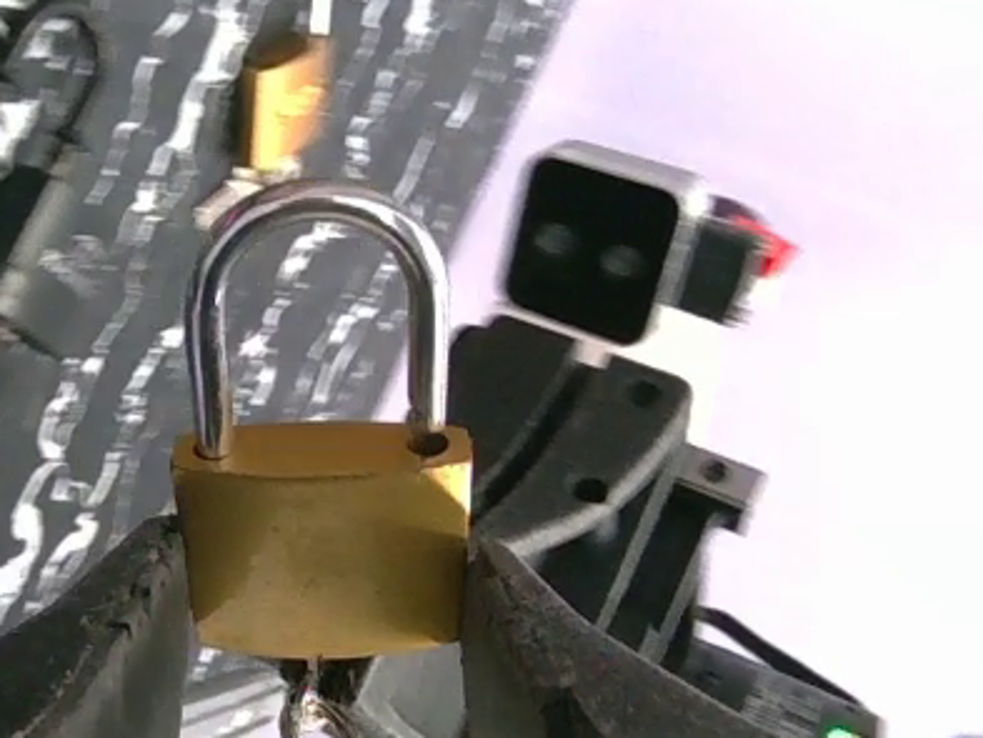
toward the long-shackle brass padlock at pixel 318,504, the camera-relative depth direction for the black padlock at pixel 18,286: closer
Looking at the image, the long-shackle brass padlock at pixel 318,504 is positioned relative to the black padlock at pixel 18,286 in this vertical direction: down.
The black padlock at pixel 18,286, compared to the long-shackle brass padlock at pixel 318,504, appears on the left side in the image.
